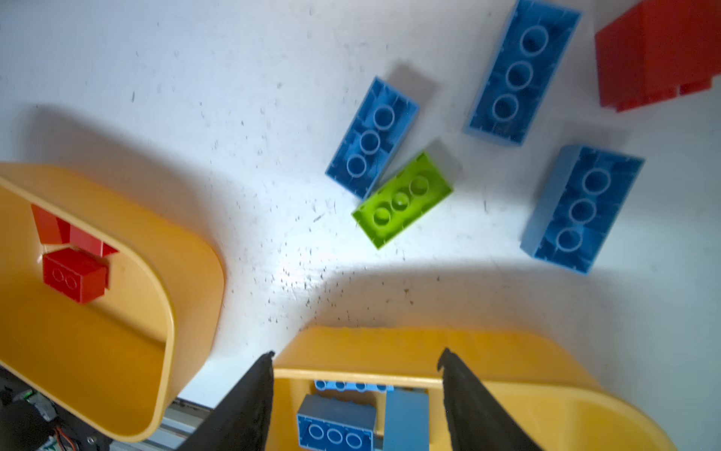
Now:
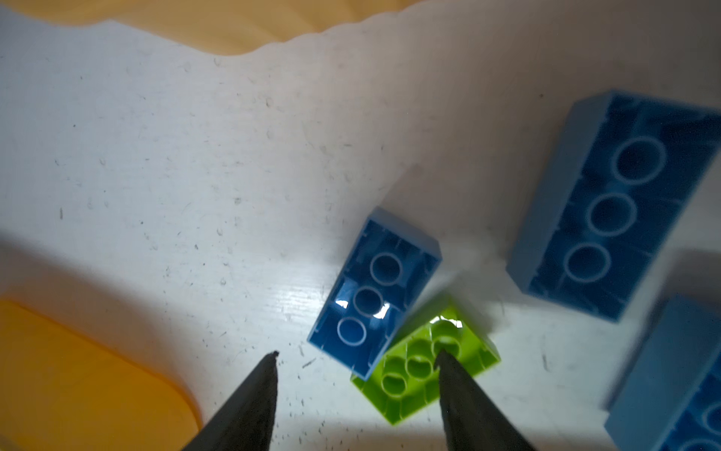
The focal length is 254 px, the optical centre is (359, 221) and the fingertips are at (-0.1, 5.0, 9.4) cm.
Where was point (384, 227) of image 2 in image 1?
[384, 85]
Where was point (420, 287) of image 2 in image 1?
[405, 125]
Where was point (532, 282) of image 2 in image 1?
[474, 123]
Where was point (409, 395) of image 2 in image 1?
[390, 230]
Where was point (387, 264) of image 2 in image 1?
[385, 113]
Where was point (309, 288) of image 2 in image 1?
[325, 154]
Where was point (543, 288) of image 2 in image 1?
[479, 124]
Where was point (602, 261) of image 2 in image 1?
[514, 105]
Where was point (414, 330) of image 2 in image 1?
[399, 175]
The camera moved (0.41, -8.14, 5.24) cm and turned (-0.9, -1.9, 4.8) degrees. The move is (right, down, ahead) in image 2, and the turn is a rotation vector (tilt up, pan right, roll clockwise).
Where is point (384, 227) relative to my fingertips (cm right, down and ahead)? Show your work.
Match in image 1: (384, 85)
Lens distortion: small, but non-square pixels can throw off triangulation
Estimated depth ~ 9.9 cm
Right of the camera = (x - centre x) * depth / focal length = (384 - 359) * 9.9 / 254 = 1.0 cm
Down from the camera = (y - centre y) * depth / focal length = (227 - 221) * 9.9 / 254 = 0.2 cm
From the fingertips = (right, down, depth) - fingertips = (1.0, 0.2, 9.9) - (-0.1, 5.0, 9.4) = (1.1, -4.8, 0.5) cm
Between the fingers? no
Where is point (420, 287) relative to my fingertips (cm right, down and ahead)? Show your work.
Match in image 1: (405, 125)
Lens distortion: small
With the camera's turn undone = (405, 125) rotated by (0.9, 1.9, -4.8) degrees = (406, 116)
Shift in y = 116 - 287 = -171 px
Pixels from centre = 116 - 221 = -105 px
Depth = (focal length * move down - pixels from centre * move ahead) / shift = (254 * (-8.14) - (-105) * 5.24) / (-171) = (-2067.56 - (-550.2)) / (-171) = -1517.36 / (-171) = 8.9 cm
Right of the camera = (x - centre x) * depth / focal length = (420 - 359) * 8.9 / 254 = 2.1 cm
Down from the camera = (y - centre y) * depth / focal length = (287 - 221) * 8.9 / 254 = 2.3 cm
From the fingertips = (right, down, depth) - fingertips = (2.1, 2.3, 8.9) - (-0.1, 5.0, 9.4) = (2.2, -2.7, -0.5) cm
Between the fingers? no
